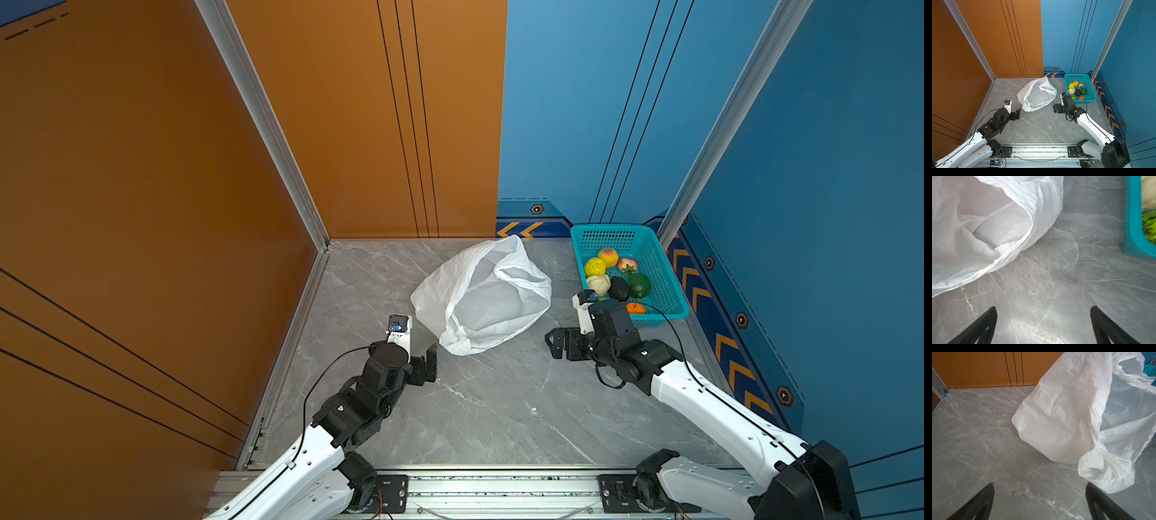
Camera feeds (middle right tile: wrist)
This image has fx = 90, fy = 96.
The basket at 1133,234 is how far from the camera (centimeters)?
It's 11.7 cm away.
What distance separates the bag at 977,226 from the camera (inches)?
Depth: 14.1 in.
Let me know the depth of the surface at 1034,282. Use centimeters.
Close to 24.8 cm.
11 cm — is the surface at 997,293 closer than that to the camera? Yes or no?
No
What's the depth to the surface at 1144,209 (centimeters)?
I'd say 18.6 cm.
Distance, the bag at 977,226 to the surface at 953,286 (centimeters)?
26.9 cm
